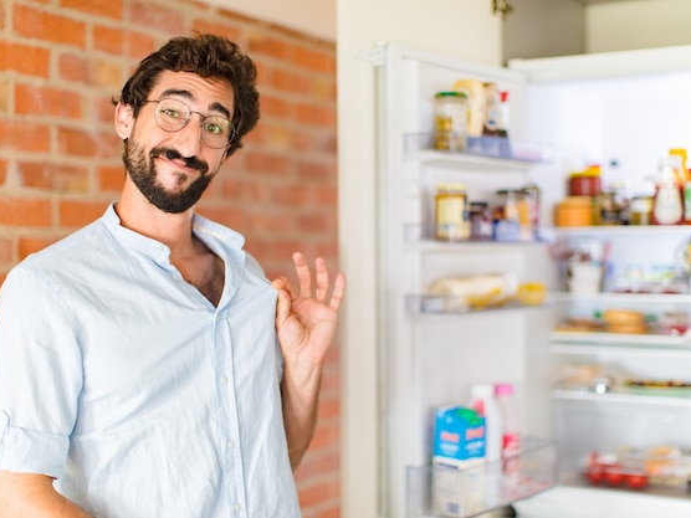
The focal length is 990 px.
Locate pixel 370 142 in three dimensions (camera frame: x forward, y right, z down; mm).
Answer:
(2363, 61, -279)

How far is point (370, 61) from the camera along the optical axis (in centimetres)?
234

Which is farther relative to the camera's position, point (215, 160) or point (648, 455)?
point (648, 455)

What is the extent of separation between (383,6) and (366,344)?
81 cm

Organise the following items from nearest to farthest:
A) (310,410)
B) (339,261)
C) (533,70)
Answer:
(310,410) → (339,261) → (533,70)

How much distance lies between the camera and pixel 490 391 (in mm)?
2537

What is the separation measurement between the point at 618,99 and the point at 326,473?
61.1 inches

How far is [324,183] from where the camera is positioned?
2.25 m

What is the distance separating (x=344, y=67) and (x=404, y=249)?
1.48 ft

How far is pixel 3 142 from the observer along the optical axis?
158cm

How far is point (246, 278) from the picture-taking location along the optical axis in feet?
5.74

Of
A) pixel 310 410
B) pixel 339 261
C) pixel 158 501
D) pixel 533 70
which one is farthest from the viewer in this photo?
pixel 533 70

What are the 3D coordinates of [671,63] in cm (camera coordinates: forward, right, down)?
(266, 88, -53)

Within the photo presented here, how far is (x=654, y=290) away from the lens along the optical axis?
9.53 ft

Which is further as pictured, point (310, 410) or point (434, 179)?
point (434, 179)

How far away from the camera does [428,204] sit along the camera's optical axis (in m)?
2.47

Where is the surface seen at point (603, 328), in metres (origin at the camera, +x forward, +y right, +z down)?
(2.97, 0.78, 0.21)

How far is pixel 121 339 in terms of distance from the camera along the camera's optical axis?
1.48 m

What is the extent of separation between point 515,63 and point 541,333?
0.79 metres

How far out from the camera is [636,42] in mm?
3116

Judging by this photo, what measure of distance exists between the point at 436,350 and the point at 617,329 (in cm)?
71

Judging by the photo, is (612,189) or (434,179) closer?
(434,179)

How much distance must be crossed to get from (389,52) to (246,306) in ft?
2.93
